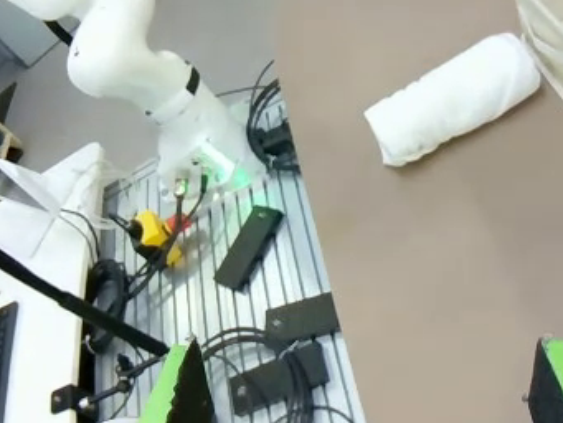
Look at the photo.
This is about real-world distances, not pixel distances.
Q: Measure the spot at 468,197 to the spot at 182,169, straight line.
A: roughly 0.58 metres
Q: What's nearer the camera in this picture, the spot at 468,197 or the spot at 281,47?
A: the spot at 468,197
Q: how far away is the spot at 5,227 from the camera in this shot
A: roughly 1.38 metres
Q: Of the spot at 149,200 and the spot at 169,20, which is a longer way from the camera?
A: the spot at 169,20
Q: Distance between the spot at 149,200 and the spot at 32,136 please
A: roughly 2.83 metres
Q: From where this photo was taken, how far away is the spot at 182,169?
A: roughly 1.08 metres
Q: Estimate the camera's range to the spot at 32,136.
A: roughly 3.66 metres
